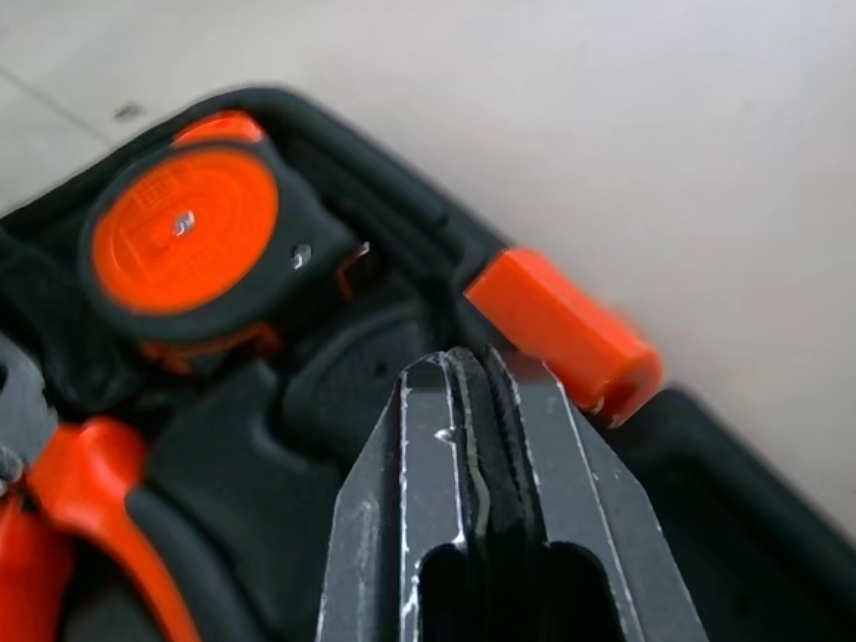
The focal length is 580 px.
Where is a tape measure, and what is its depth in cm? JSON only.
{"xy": [214, 252], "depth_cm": 13.4}
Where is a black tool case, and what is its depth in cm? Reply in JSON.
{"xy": [780, 588], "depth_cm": 8.9}
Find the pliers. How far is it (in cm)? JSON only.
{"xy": [8, 551], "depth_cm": 11.6}
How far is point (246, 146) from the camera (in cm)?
14.5
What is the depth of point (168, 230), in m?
0.139
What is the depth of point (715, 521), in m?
0.094
